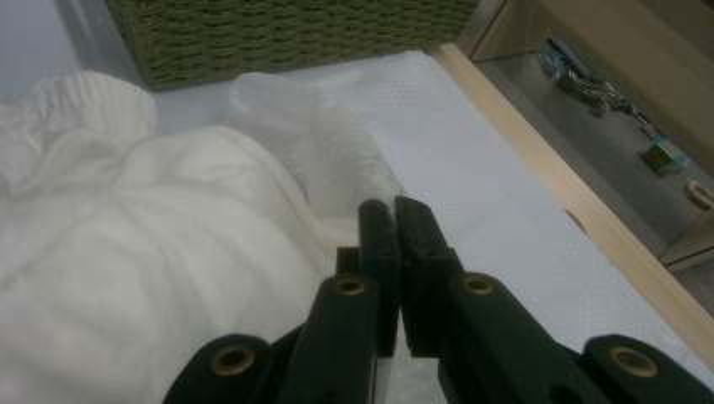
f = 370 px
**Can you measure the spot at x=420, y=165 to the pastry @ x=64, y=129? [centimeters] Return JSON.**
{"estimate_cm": null}

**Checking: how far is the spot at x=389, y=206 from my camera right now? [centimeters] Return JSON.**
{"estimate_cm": 11.4}

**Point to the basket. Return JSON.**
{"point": [287, 34]}

